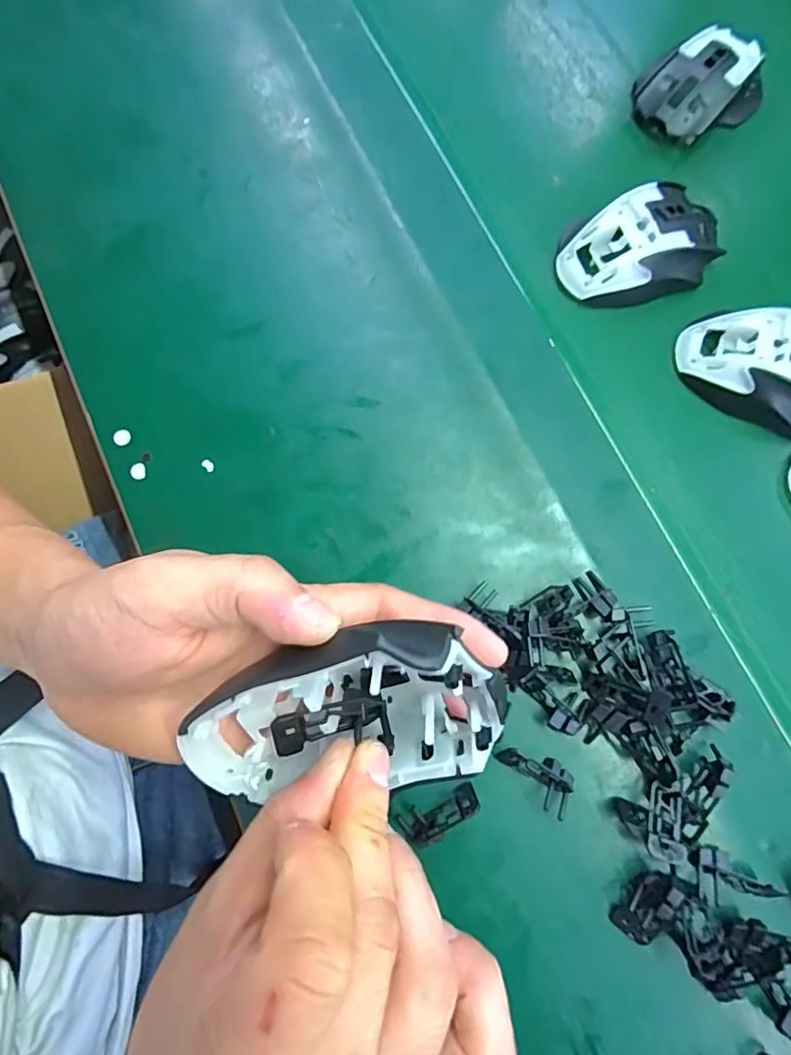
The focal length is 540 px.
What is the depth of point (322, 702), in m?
0.178
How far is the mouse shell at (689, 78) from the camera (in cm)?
40.4
